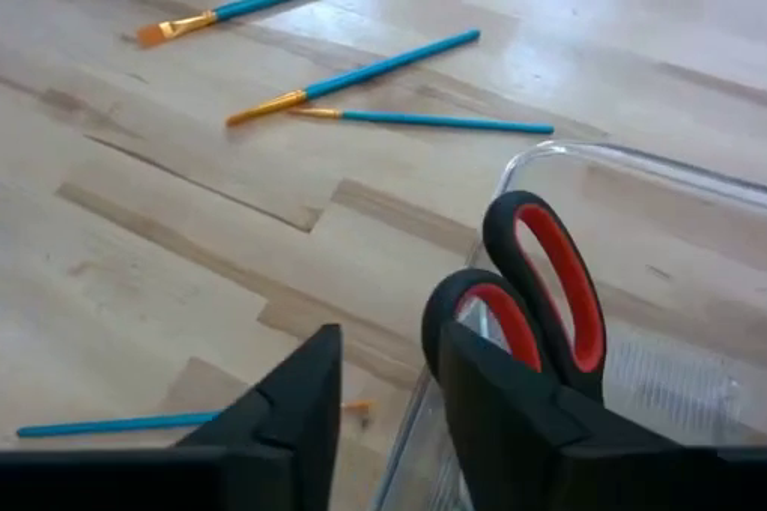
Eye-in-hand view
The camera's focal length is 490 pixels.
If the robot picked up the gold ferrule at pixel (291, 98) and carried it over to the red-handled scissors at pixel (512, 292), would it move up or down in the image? down
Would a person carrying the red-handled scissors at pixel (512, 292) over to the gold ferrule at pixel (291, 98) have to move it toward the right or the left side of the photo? left
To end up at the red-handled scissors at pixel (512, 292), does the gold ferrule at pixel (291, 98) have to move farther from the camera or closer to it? closer
